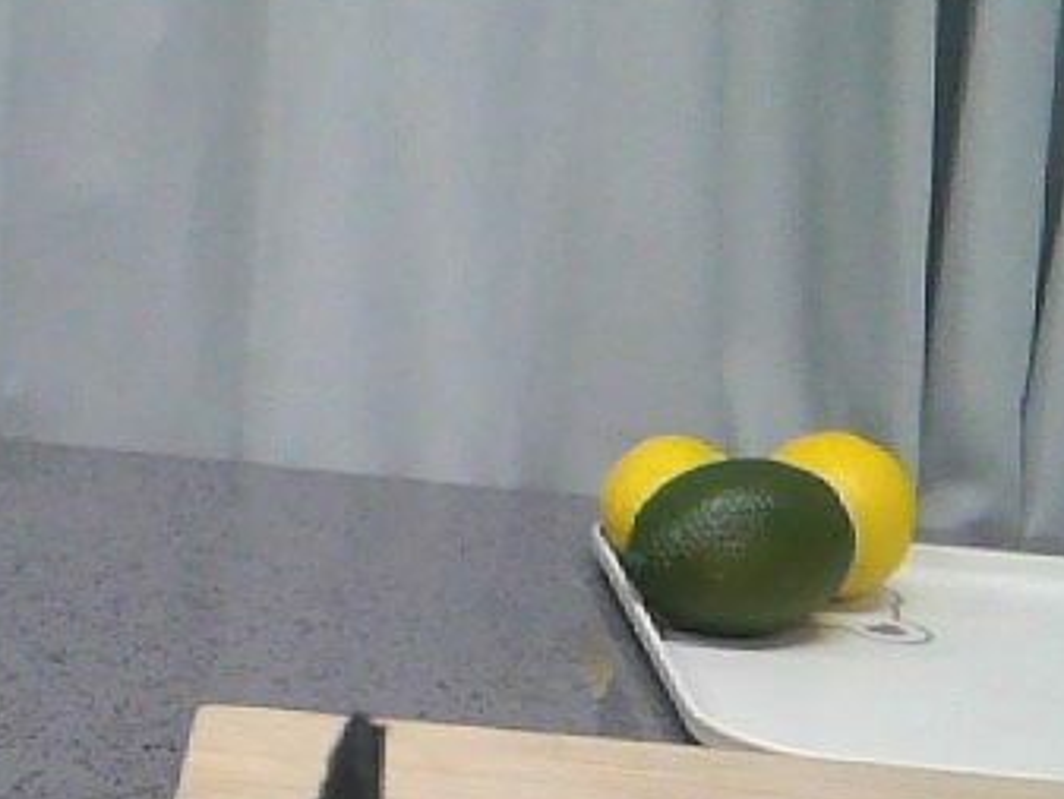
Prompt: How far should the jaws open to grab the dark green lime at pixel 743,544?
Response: Approx. 8.0 cm.

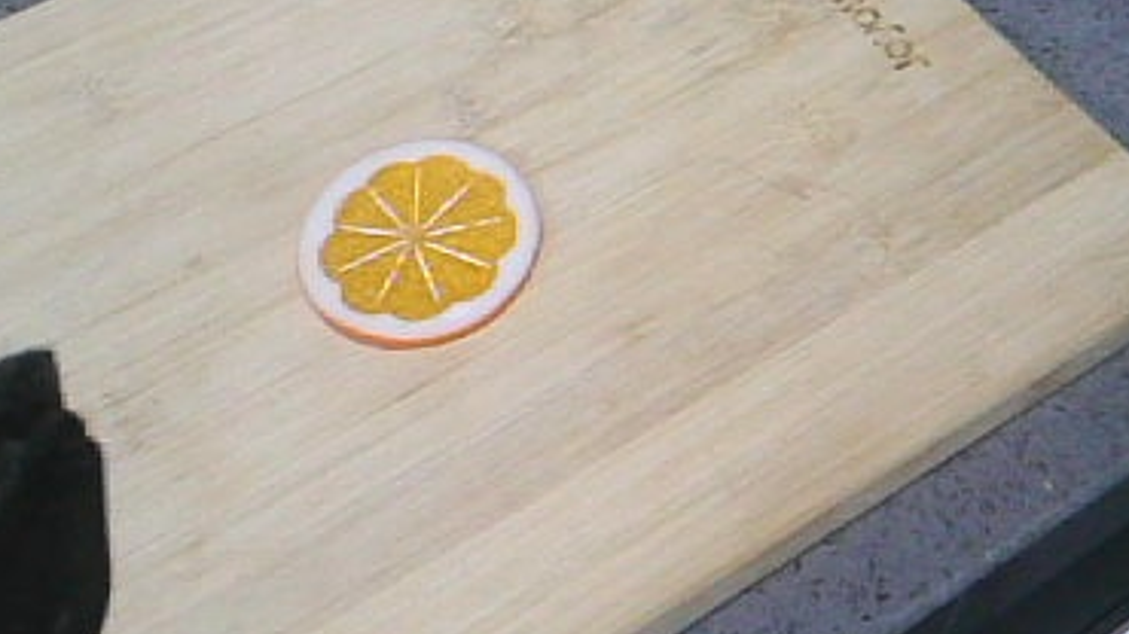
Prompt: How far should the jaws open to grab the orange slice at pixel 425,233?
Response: Approx. 5.6 cm.

